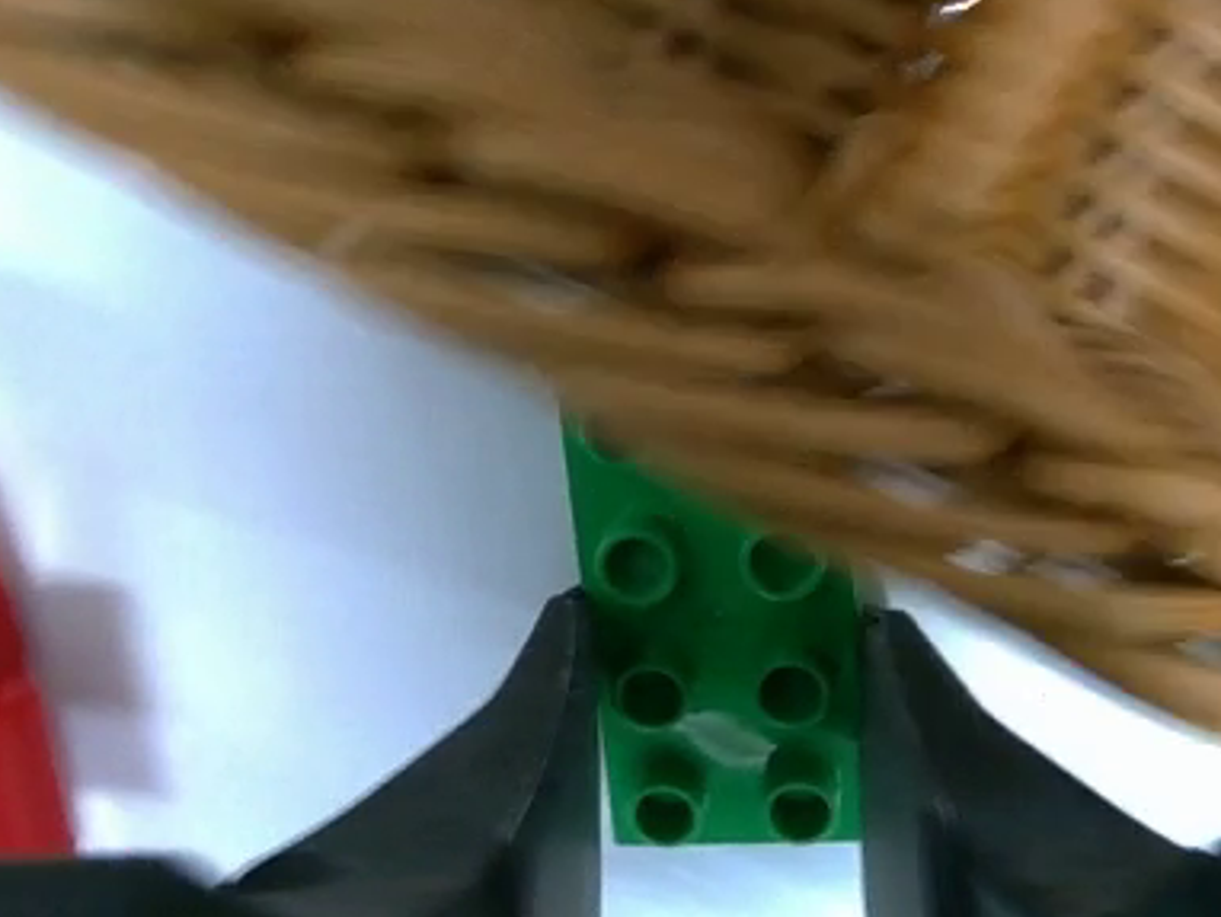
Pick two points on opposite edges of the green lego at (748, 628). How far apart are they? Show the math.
Real span ≈ 2.8 cm
Opposite edges: (597, 645), (857, 616)
Apparent span = √((857 - 597)² + (645 - 616)²) = 262 px
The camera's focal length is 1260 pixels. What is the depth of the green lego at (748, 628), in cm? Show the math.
Distance from the camera = focal length · real span / apparent span = 1260 · 2.8 / 262 = 13.5 cm
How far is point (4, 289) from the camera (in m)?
0.145
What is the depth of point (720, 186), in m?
0.077
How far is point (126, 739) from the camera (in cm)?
16.3
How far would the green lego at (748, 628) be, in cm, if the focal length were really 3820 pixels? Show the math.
Distance from the camera = focal length · real span / apparent span = 3820 · 2.8 / 262 = 40.8 cm
